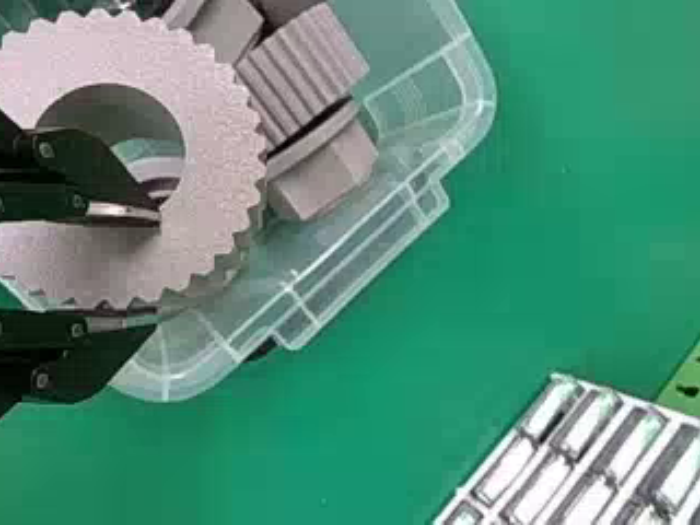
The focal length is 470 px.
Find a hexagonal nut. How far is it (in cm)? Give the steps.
Location: (316, 184)
Endpoints: (276, 213), (371, 142)
Span in pixels = sqrt((371 - 276)^2 + (213 - 142)^2) = 119 px
Physical span ≈ 8.0 cm
Distance = focal length * physical span / span in pixels = 470 * 8.0 / 119 = 31.6 cm
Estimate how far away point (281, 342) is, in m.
0.257
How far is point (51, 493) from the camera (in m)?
0.335
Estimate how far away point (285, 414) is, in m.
0.401
